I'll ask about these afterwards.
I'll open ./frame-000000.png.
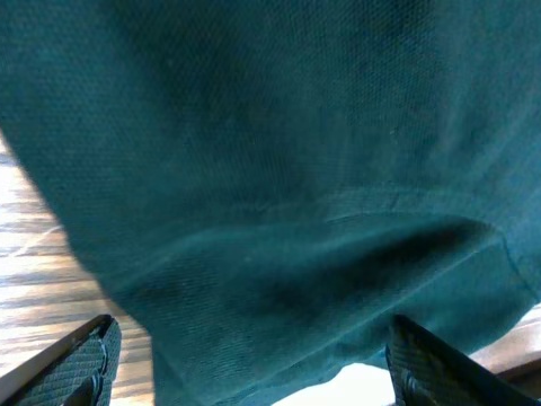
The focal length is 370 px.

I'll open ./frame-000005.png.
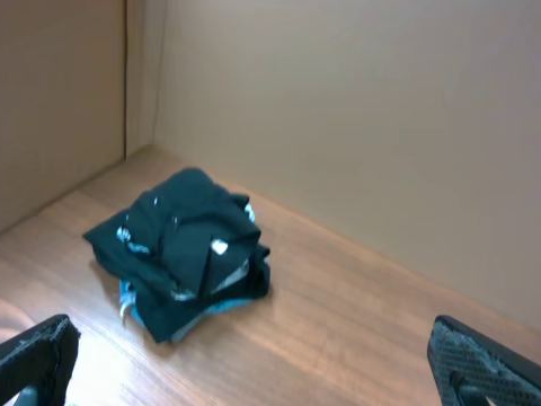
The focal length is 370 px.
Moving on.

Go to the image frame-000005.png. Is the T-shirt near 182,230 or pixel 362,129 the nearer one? the T-shirt near 182,230
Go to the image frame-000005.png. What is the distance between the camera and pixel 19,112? approx. 61.1 cm
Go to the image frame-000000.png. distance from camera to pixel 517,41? approx. 9.0 cm
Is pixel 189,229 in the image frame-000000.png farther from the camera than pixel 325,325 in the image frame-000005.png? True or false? false
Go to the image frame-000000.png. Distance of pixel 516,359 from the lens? approx. 31.6 cm
